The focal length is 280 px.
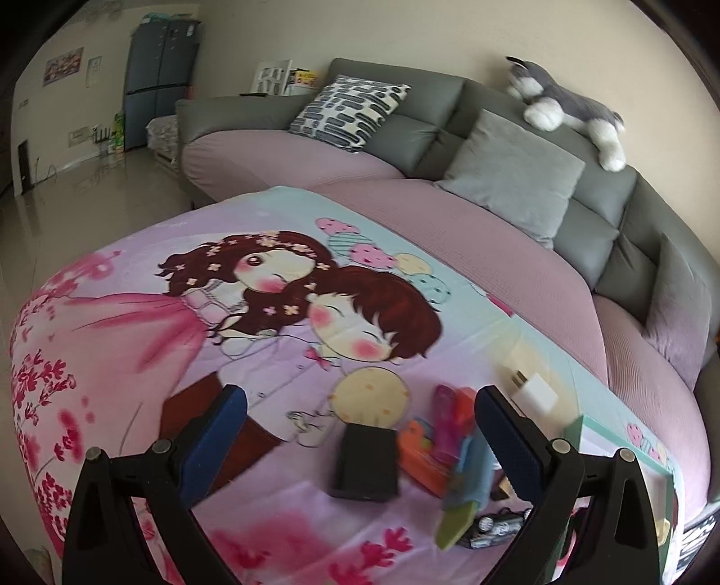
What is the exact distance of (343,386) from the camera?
0.23 metres

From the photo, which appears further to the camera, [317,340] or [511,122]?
[511,122]

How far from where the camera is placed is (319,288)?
0.30 metres

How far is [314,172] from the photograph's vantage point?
0.67 m

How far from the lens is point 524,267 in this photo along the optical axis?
503 millimetres

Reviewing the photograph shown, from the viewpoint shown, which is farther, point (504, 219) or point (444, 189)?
point (444, 189)

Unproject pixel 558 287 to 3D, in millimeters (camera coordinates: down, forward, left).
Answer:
(-50, 496, -443)

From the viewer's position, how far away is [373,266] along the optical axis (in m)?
0.35

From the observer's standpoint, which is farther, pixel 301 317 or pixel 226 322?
pixel 301 317

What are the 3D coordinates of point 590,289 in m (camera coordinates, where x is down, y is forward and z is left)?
(-0.071, 0.712, -0.806)

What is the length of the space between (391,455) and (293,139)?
1083 millimetres

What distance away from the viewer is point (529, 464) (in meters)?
0.06

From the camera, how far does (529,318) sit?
389 millimetres

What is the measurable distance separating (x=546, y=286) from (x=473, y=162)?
45.6 cm

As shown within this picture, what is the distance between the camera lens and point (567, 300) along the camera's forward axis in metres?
0.47

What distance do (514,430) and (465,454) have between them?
3.82 inches

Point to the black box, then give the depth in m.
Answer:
[365,464], 0.157 m

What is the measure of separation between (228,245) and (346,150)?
2.565 feet
